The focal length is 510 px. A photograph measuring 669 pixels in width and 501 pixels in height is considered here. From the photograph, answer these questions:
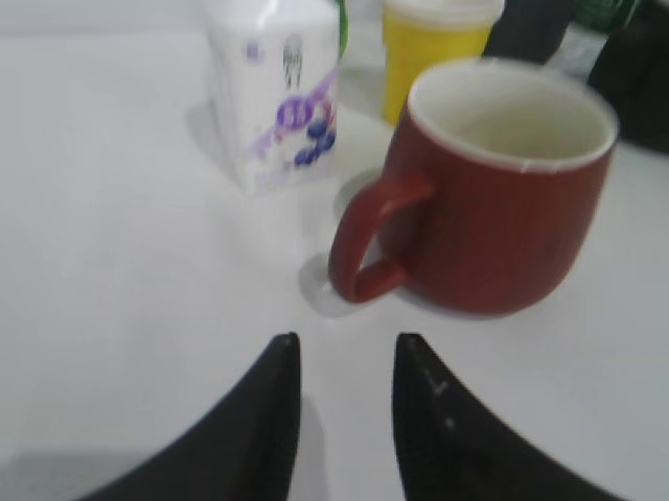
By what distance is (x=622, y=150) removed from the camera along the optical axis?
32.9 centimetres

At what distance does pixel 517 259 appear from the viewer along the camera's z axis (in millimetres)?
195

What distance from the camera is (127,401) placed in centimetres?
19.3

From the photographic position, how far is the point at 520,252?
0.192 m

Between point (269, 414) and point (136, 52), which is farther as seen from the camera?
point (136, 52)

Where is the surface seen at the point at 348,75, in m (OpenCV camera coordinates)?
(0.010, -0.118, 0.386)

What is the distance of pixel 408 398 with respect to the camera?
0.100 meters

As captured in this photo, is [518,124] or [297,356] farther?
[518,124]

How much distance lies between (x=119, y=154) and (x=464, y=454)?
0.931 feet

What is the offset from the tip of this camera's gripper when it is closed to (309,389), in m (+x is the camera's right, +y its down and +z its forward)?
(-0.012, 0.025, 0.079)

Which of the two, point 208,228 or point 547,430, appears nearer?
point 547,430

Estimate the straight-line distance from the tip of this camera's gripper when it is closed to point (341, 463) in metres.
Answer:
0.074

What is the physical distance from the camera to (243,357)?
0.682 ft

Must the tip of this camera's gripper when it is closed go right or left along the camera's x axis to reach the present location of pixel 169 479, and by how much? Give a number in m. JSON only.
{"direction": "left", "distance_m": 0.023}

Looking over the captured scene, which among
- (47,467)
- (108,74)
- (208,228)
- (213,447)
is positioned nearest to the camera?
(213,447)

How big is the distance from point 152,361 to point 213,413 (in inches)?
5.31

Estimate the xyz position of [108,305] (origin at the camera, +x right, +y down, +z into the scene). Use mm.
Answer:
(-98, 32, 224)

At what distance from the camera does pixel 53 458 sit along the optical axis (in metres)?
0.176

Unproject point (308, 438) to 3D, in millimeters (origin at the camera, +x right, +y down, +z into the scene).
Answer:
(-9, 74, 184)

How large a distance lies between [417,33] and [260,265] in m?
0.151

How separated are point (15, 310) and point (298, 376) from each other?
16.9 centimetres

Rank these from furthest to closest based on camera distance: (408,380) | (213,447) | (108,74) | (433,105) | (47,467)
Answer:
1. (108,74)
2. (433,105)
3. (47,467)
4. (408,380)
5. (213,447)

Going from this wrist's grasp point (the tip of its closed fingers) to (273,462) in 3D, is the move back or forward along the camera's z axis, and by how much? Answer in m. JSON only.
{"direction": "back", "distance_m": 0.038}

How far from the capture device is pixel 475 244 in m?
0.194

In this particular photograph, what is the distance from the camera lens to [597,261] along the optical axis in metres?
0.255

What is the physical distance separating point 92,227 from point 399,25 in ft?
0.634

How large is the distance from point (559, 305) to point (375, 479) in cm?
11.7
